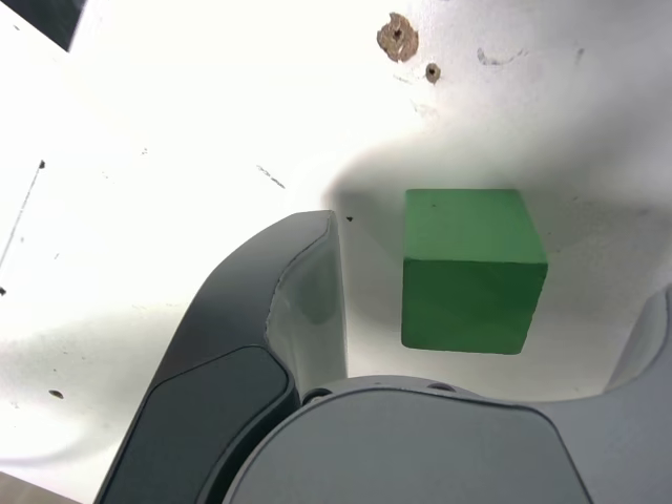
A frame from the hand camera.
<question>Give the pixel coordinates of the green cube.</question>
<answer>(474, 271)</answer>
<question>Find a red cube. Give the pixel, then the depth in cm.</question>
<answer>Red cube not visible</answer>
